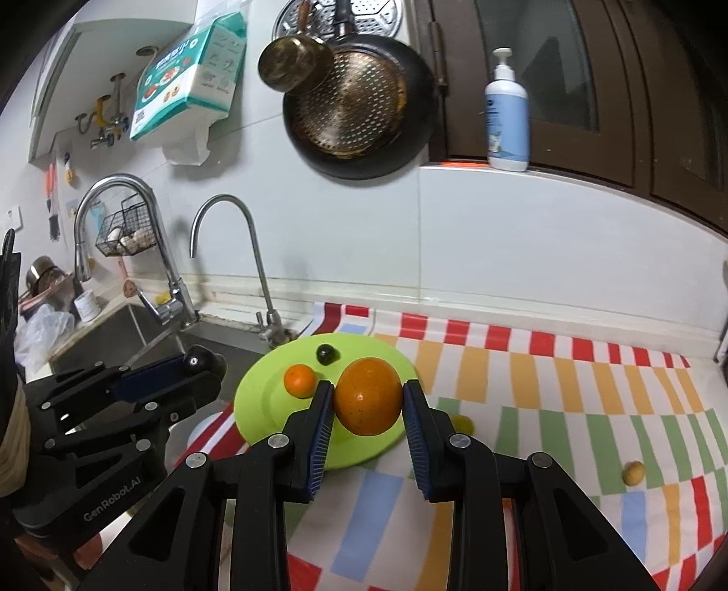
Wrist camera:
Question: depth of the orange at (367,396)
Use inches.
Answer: approximately 4.2in

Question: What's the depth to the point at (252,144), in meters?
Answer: approximately 0.388m

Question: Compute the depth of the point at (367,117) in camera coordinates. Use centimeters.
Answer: approximately 28.4cm

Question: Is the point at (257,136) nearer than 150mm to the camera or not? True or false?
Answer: false

